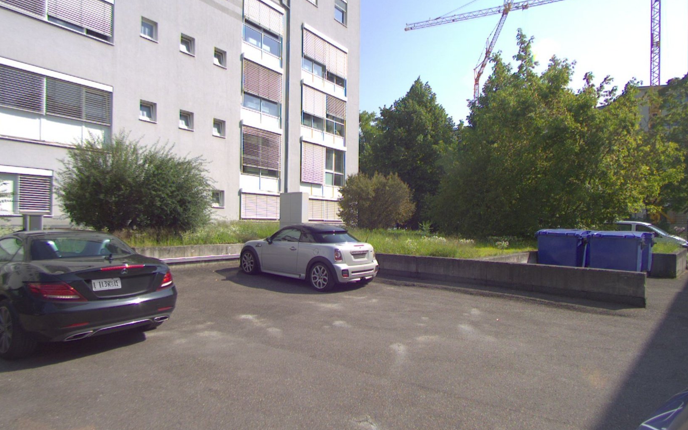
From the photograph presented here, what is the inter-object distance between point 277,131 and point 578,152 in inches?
532

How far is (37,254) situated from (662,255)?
1565 cm

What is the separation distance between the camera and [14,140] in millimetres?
11992

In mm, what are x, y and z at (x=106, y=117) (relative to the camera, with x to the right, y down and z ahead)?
(-8440, -3335, 14336)

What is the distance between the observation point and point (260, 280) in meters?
9.49

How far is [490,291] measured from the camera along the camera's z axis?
847cm

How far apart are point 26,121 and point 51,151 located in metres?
1.05

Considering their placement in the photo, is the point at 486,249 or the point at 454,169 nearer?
the point at 486,249

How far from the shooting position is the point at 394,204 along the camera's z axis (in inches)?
820

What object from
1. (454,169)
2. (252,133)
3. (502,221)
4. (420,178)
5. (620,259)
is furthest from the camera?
(420,178)

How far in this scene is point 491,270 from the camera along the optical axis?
9060 millimetres

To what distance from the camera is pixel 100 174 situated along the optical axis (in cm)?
1014

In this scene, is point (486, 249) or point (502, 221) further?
point (502, 221)

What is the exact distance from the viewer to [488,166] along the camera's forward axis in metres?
17.9

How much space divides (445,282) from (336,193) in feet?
56.1

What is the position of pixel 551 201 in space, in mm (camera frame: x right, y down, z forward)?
(8427, -529, 17450)

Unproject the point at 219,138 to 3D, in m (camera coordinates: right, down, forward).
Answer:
(-5.57, -3.28, 18.29)

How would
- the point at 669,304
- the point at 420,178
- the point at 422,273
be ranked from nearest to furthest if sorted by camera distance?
1. the point at 669,304
2. the point at 422,273
3. the point at 420,178

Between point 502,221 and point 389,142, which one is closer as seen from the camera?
point 502,221

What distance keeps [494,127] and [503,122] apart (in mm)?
2963

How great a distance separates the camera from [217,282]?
8946 mm

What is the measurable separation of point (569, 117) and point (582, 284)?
9101mm

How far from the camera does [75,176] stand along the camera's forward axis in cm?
1023
